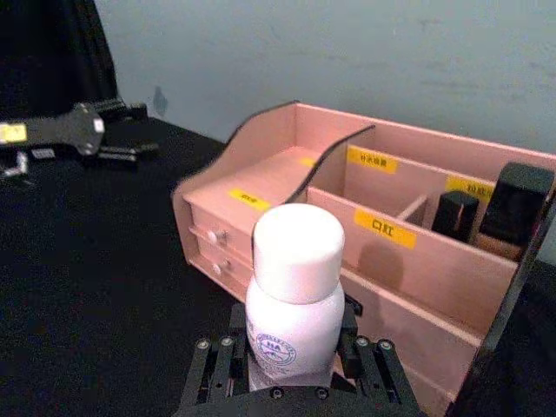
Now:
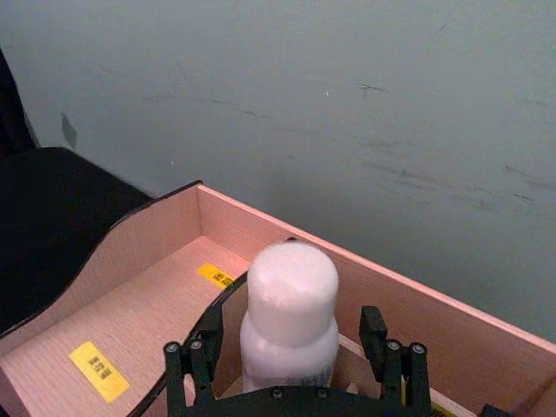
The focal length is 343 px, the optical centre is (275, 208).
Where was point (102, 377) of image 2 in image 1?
[252, 202]
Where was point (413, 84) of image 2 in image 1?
[461, 13]
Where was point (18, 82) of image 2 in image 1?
[117, 66]
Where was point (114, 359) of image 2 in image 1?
[256, 195]
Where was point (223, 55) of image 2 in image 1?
[311, 13]
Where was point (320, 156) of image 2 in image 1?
[386, 83]
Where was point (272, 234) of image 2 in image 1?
[356, 127]
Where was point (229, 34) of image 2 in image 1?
out of view
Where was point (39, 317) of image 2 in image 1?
[204, 173]
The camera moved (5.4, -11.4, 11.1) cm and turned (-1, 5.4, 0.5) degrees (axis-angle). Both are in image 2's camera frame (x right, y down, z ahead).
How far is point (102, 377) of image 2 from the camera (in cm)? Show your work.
Same point in image 1: (252, 202)
Lens distortion: small
With the camera's turn undone = (252, 202) rotated by (1, -5.4, -0.5) degrees = (219, 196)
Parallax in y = 196 - 377 = -181 px
Pixels from centre = 196 - 208 = -12 px
Depth = (focal length · move down - pixels from centre · move ahead) / parallax = (343 · (-11.4) - (-12) · 11.1) / (-181) = (-3910.2 - (-133.2)) / (-181) = -3777 / (-181) = 20.9 cm
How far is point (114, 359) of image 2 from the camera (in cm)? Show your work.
Same point in image 1: (256, 195)
Lens distortion: small
With the camera's turn undone = (256, 195) rotated by (1, -5.4, -0.5) degrees = (223, 189)
Parallax in y = 189 - 359 = -170 px
Pixels from centre = 189 - 208 = -19 px
Depth = (focal length · move down - pixels from centre · move ahead) / parallax = (343 · (-11.4) - (-19) · 11.1) / (-170) = (-3910.2 - (-210.9)) / (-170) = -3699.3 / (-170) = 21.8 cm
